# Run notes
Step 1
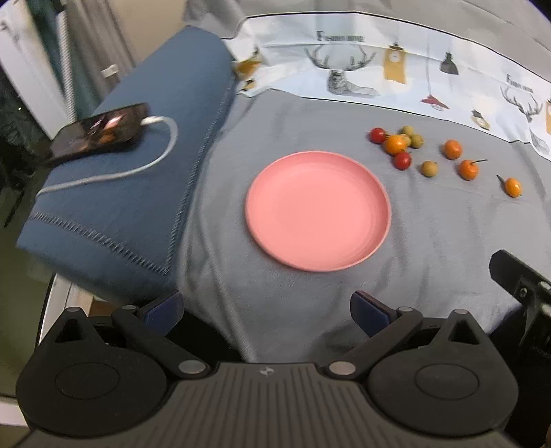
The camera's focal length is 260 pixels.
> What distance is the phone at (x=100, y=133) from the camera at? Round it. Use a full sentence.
From where the picture was taken, the phone at (x=100, y=133) is about 25 cm away.
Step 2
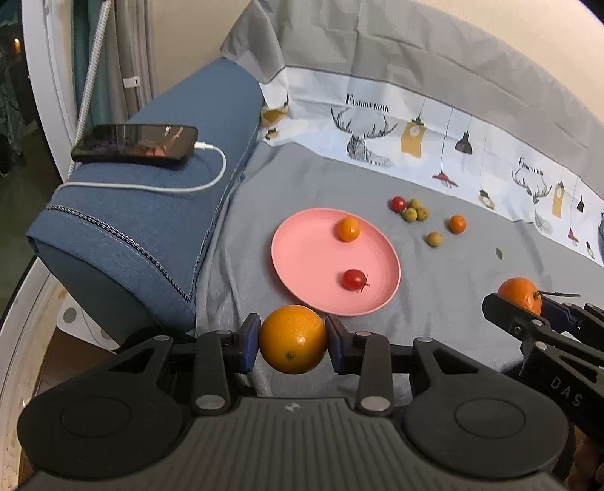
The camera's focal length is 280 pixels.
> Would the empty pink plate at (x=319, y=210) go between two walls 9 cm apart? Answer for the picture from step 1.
No
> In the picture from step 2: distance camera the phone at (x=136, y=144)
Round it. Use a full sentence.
The depth of the phone at (x=136, y=144) is 28 cm.
